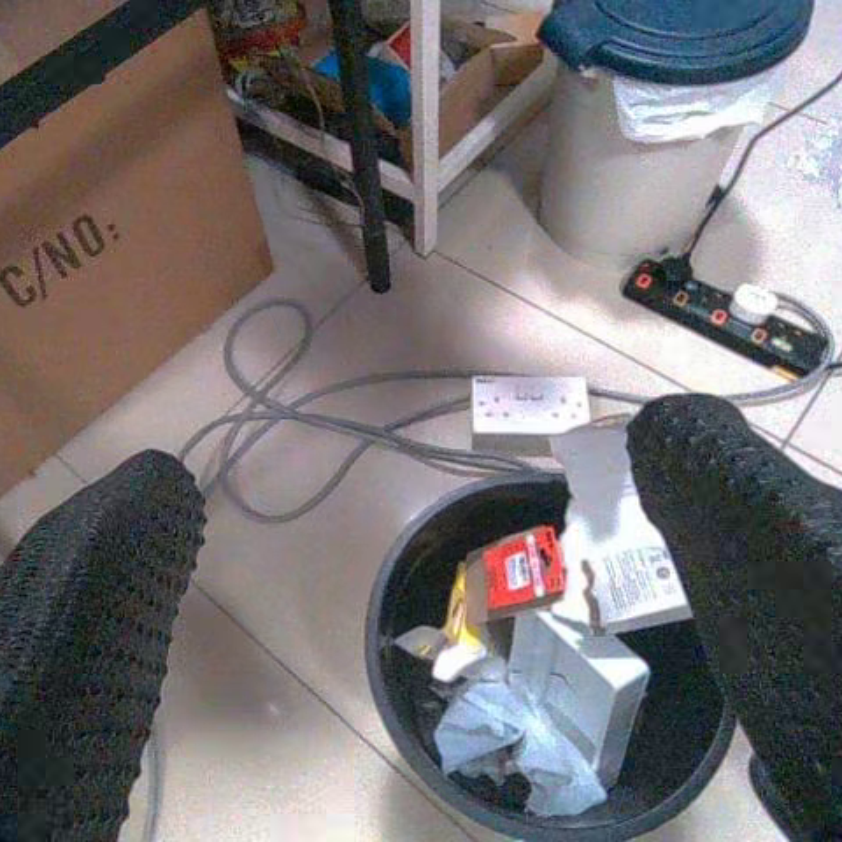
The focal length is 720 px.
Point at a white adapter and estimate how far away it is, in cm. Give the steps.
Pixel: (516, 411)
Opposite edges: (472, 415), (590, 415)
Size in pixels = 590 − 472 = 118 px
Actual size ≈ 13.9 cm
Depth = focal length × actual size / size in pixels = 720 × 13.9 / 118 = 84.8 cm
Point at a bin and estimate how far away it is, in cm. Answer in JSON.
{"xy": [667, 779], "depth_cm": 48.7}
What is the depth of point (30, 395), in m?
0.828
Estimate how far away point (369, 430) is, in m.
0.904
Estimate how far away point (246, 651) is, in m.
0.786
